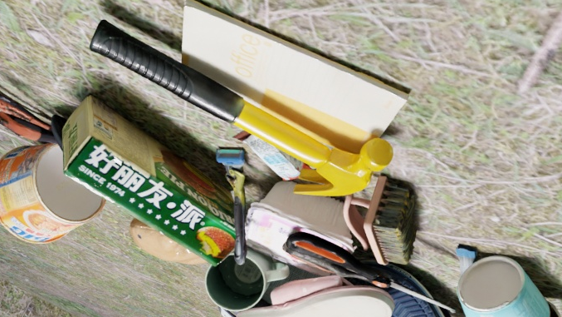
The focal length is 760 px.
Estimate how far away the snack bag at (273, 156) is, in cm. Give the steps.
Opposite edges: (234, 137), (300, 174)
Real size across the line of sight ~ 8.3 cm
Size in pixels = sqrt((300 - 234)**2 + (174 - 137)**2) = 76 px
Distance from the camera = focal length * real size / size in pixels = 760 * 8.3 / 76 = 83.0 cm
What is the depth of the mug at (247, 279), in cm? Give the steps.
Opposite edges: (215, 304), (269, 257)
Real size across the line of sight ~ 10.0 cm
Size in pixels = sqrt((269 - 215)**2 + (304 - 257)**2) = 72 px
Distance from the camera = focal length * real size / size in pixels = 760 * 10.0 / 72 = 105.6 cm
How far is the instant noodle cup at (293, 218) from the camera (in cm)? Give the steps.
Opposite edges: (248, 208), (354, 251)
Real size across the line of sight ~ 14.6 cm
Size in pixels = sqrt((354 - 248)**2 + (251 - 208)**2) = 114 px
Distance from the camera = focal length * real size / size in pixels = 760 * 14.6 / 114 = 97.3 cm
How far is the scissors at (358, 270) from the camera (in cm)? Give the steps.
Opposite edges: (286, 241), (455, 311)
Real size across the line of sight ~ 22.0 cm
Size in pixels = sqrt((455 - 286)**2 + (311 - 241)**2) = 183 px
Distance from the camera = focal length * real size / size in pixels = 760 * 22.0 / 183 = 91.4 cm
